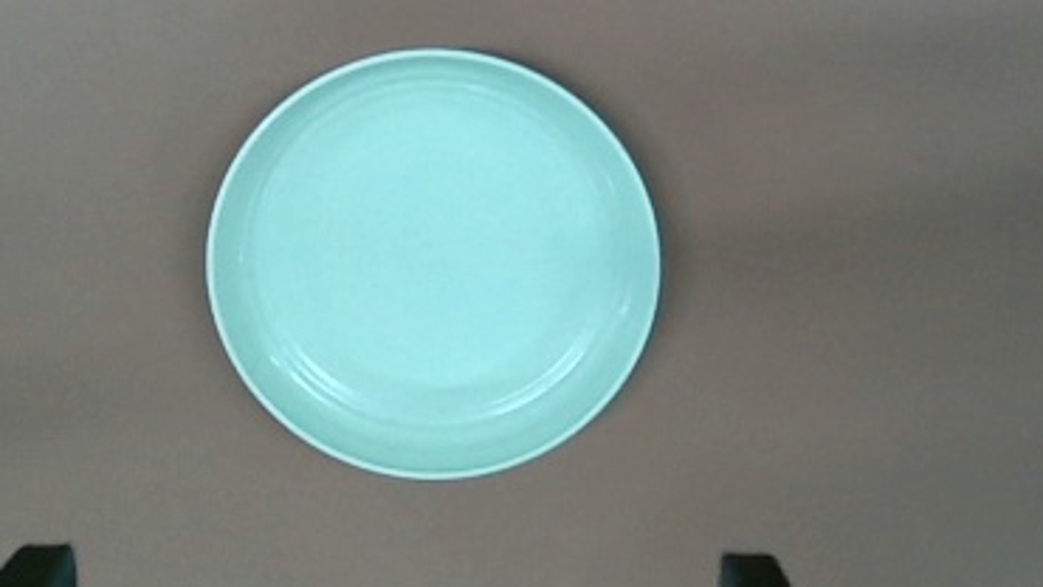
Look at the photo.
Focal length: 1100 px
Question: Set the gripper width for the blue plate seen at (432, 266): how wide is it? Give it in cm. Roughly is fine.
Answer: 20 cm

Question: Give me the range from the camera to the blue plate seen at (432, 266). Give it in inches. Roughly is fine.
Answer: 20 in

